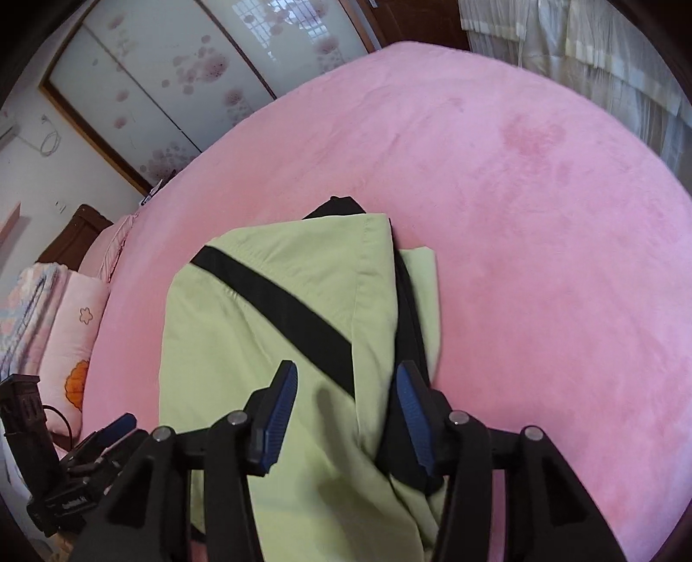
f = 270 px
Distance, the surface at column 202, row 303 to the surface at column 490, row 398?
Roughly 10 in in a straight line.
i need the depth for the surface at column 466, row 420
Roughly 3 in from the viewpoint.
Which is nearest the camera out of the surface at column 202, row 303 and the surface at column 172, row 203?
Closer: the surface at column 202, row 303
Is it more than 10 in from the camera to the surface at column 490, row 398?
no
